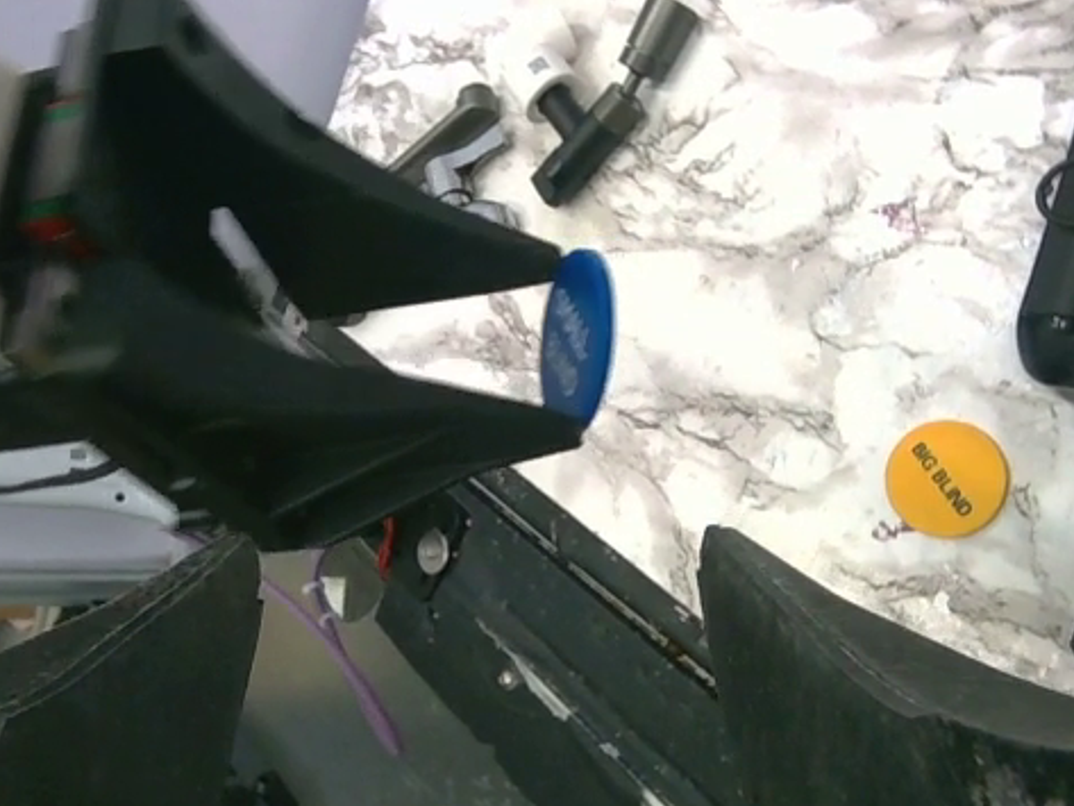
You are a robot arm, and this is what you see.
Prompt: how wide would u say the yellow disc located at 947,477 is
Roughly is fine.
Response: About 5 centimetres.

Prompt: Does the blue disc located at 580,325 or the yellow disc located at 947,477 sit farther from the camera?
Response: The yellow disc.

